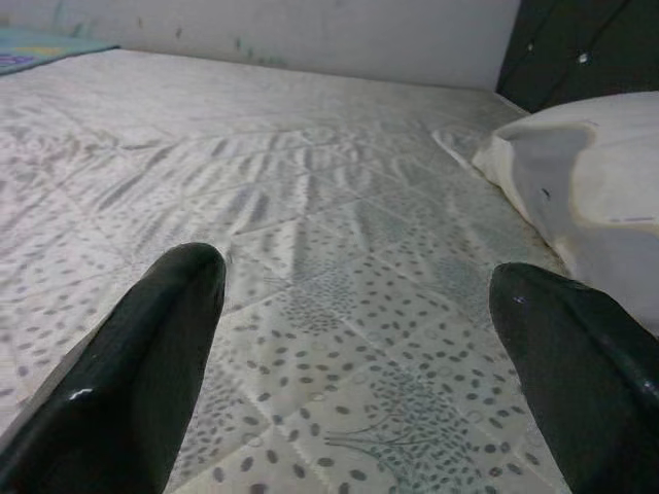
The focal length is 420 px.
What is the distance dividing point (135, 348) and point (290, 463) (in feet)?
0.653

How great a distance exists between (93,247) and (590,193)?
1.562 feet

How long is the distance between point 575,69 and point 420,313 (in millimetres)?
874

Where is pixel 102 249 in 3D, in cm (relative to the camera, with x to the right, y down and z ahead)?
(-21.0, 0.3, 37.9)

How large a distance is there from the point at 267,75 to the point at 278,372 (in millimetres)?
1083

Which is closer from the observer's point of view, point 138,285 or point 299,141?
point 138,285

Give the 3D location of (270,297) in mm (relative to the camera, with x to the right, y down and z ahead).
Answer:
(-53, 43, 349)

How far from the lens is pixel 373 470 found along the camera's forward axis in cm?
23.3

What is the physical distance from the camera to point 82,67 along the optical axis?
3.369ft

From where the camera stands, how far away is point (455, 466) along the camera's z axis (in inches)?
9.52

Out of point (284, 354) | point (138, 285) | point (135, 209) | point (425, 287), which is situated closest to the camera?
point (138, 285)

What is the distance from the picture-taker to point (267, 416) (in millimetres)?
254

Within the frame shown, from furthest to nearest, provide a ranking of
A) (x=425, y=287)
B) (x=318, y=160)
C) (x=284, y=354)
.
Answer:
1. (x=318, y=160)
2. (x=425, y=287)
3. (x=284, y=354)

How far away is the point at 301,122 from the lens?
0.814 meters

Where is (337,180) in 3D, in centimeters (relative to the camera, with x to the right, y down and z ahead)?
(0.5, -9.3, 59.0)

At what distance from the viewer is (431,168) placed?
0.689m

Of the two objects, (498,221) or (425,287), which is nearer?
(425,287)

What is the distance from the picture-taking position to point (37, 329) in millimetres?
290

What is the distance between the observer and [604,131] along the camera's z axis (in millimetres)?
448

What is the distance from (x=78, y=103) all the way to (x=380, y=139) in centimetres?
56.0

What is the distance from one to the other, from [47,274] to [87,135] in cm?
37.1

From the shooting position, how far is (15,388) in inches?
9.83
